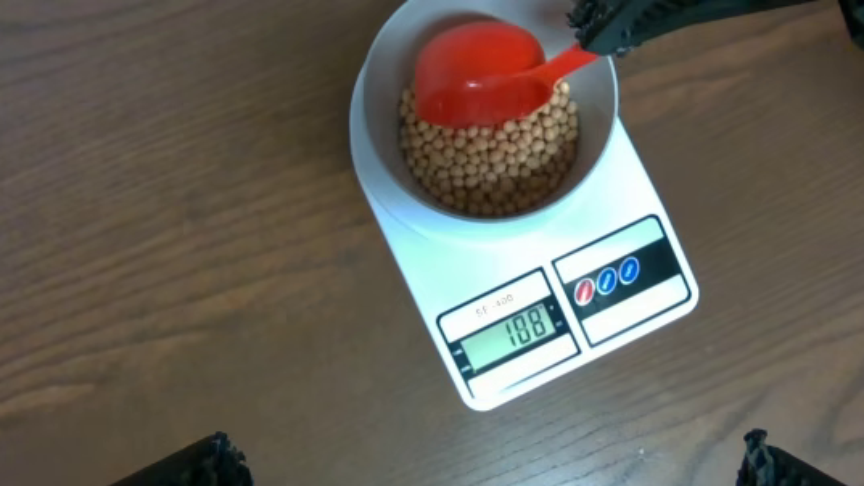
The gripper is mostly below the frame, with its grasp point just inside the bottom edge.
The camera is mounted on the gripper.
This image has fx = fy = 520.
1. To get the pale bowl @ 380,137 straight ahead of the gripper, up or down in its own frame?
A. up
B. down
A
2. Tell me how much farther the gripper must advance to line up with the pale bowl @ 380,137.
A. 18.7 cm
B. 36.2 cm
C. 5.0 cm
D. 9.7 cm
A
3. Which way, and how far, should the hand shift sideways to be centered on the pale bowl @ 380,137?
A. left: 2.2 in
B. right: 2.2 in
A
